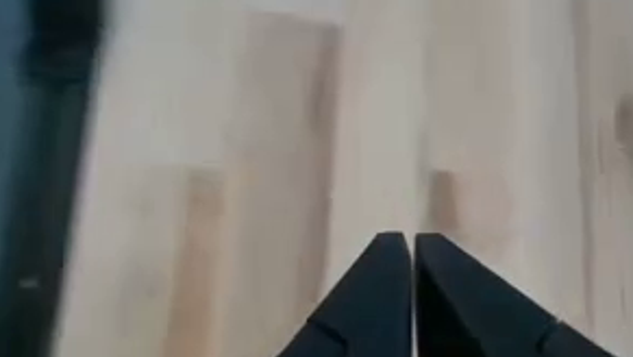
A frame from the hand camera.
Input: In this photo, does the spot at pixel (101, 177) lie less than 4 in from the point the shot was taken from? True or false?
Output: false
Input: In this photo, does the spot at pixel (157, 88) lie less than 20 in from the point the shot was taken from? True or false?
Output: true
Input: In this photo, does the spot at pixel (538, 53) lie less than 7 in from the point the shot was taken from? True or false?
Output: false
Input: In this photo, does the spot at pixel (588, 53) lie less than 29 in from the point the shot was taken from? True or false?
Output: true
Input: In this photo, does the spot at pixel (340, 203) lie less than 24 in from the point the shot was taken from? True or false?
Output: true
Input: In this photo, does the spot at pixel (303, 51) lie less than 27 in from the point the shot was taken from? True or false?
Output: true
